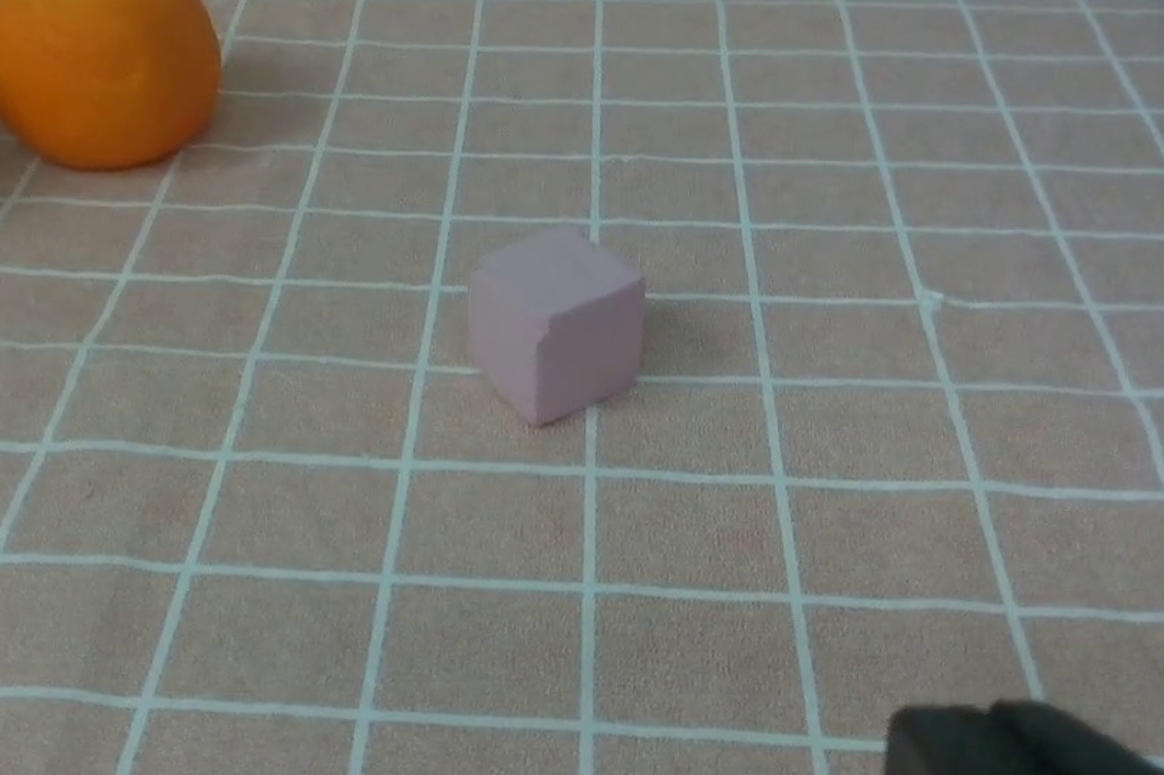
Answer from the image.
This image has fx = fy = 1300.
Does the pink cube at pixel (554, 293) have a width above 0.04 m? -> Yep
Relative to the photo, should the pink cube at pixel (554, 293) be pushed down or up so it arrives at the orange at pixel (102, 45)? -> up
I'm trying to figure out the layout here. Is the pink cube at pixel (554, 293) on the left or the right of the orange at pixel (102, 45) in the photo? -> right
